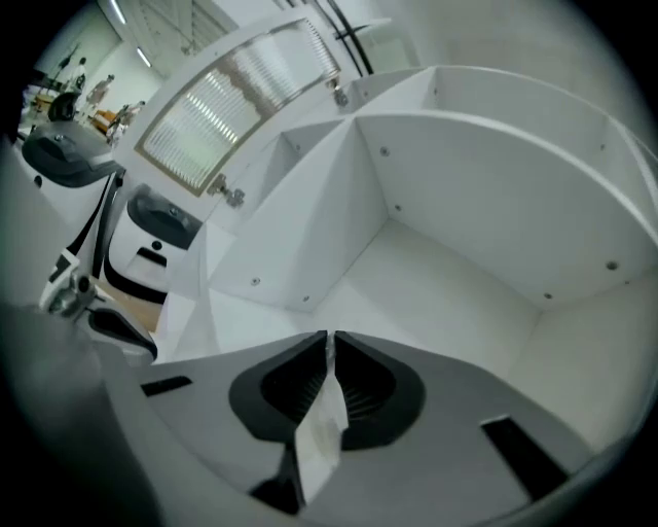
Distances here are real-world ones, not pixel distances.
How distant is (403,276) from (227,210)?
0.480m

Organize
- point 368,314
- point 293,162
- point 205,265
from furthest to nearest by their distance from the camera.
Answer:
point 293,162 → point 368,314 → point 205,265

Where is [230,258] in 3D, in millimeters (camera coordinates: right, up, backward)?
(-132, 0, -184)

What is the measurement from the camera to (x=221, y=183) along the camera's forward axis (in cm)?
33.4

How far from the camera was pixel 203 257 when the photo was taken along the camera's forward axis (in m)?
0.239

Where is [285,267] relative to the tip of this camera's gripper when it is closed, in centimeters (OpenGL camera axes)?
(-6.7, 4.0, -14.1)

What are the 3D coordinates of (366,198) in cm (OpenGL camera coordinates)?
(6.8, 11.6, -28.3)

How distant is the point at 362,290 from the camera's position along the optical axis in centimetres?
33.8

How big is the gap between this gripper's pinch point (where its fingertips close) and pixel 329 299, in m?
0.262

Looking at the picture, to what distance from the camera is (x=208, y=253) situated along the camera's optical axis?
0.242 metres

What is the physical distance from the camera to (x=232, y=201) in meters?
0.376

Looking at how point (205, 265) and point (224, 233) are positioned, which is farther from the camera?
point (224, 233)

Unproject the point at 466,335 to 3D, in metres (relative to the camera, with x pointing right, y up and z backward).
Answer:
(0.241, -0.136, -0.208)

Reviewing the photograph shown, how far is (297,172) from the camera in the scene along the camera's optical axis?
0.183m

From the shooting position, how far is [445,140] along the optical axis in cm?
12.0

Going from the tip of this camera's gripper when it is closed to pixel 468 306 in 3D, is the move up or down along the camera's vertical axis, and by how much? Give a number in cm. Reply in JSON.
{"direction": "down", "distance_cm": 3.4}

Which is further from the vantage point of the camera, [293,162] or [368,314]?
[293,162]

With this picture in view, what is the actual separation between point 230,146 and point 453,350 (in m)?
0.657

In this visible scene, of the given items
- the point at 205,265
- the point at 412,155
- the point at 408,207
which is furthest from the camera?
the point at 408,207

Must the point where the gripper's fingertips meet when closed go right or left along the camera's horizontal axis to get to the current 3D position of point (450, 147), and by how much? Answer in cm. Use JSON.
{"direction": "right", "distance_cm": 13.8}

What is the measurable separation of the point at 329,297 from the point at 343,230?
16.9 cm

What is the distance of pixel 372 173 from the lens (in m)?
0.257

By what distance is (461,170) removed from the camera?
13.5cm

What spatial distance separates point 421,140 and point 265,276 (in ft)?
0.927

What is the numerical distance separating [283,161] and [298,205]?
12.12 inches

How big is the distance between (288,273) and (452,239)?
0.309 meters

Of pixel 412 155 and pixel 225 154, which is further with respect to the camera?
pixel 225 154
